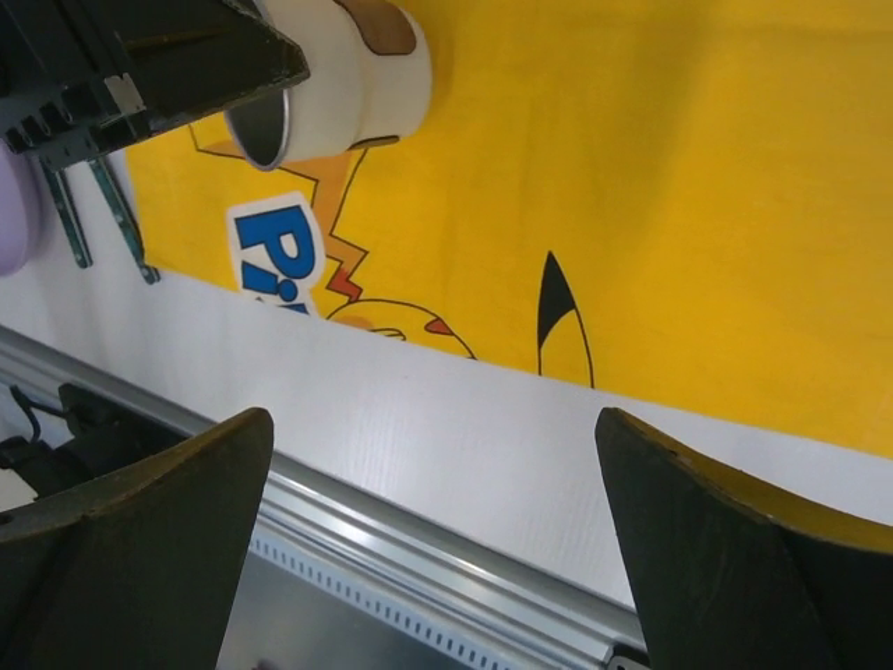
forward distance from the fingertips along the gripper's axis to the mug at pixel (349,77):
16 cm
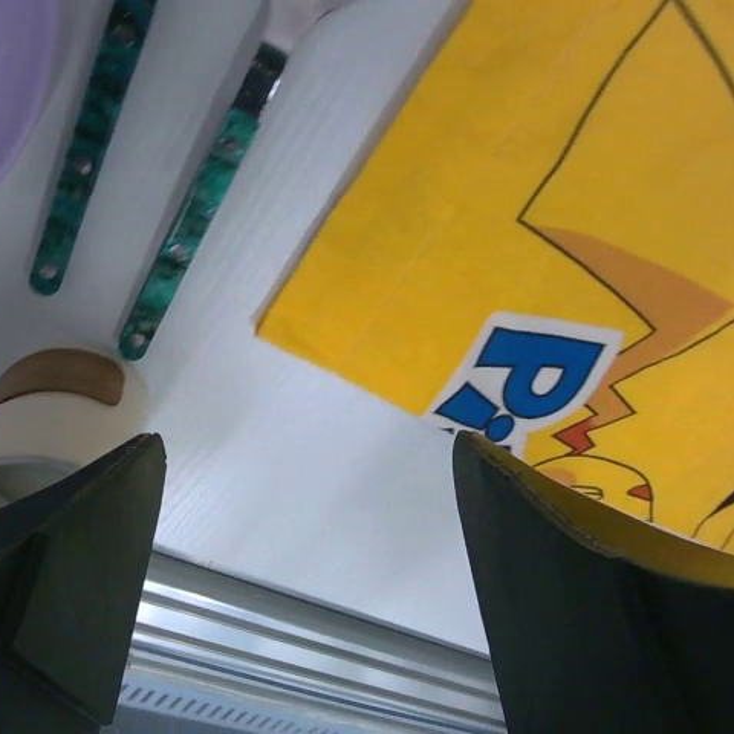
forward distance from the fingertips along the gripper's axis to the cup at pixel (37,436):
3 cm
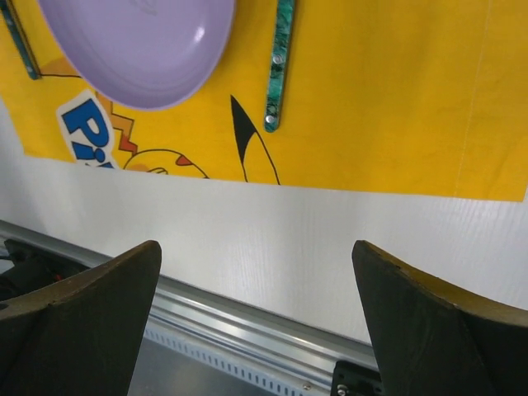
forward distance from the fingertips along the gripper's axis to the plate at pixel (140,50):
21 cm
